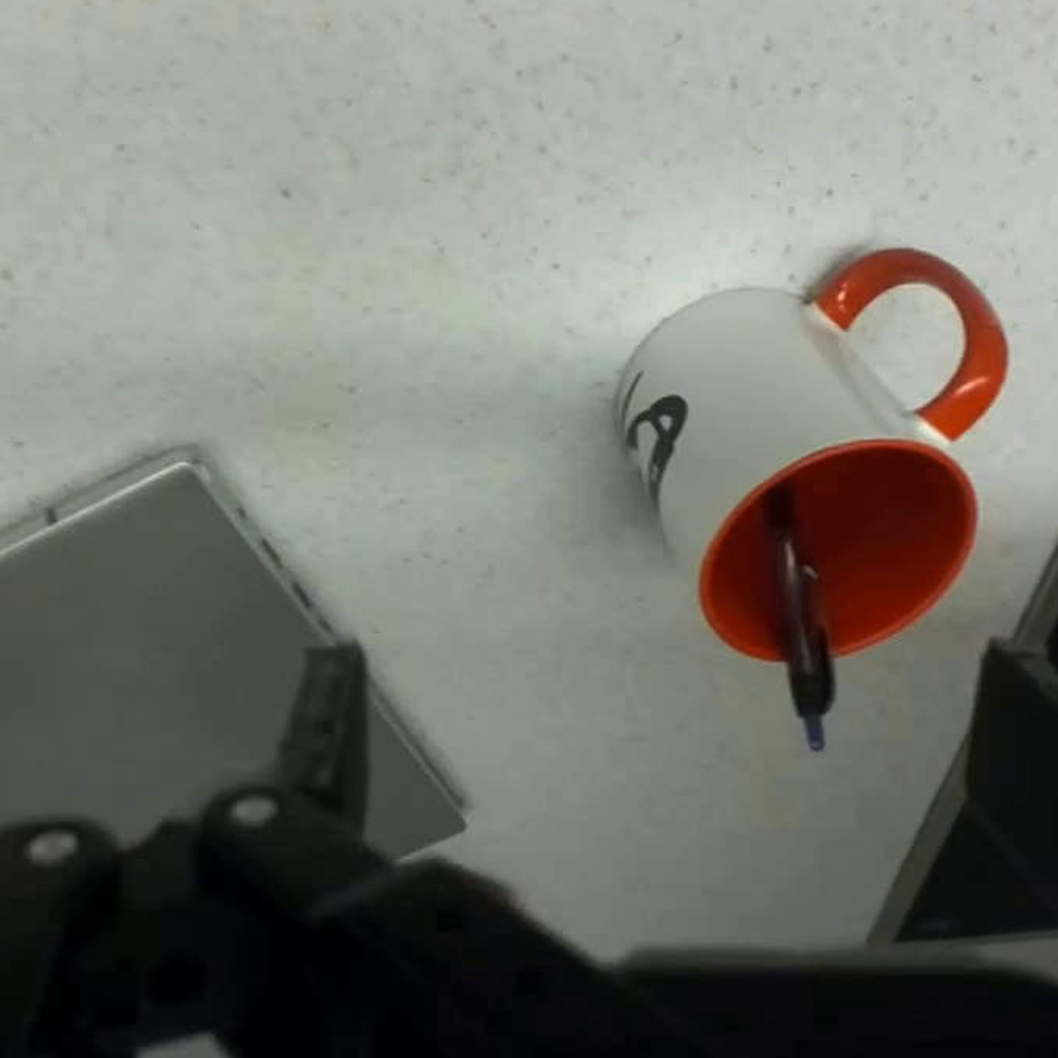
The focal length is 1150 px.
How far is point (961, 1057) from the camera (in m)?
0.085
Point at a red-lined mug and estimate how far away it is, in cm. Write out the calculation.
Pixel: (760, 409)
Edge pixels: (662, 526), (1004, 377)
Apparent size = √((1004 - 662)² + (526 - 377)²) = 373 px
Physical size ≈ 10.4 cm
Distance from the camera = focal length · physical size / apparent size = 1150 · 10.4 / 373 = 32.1 cm
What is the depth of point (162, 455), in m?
0.396
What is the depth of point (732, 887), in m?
0.612
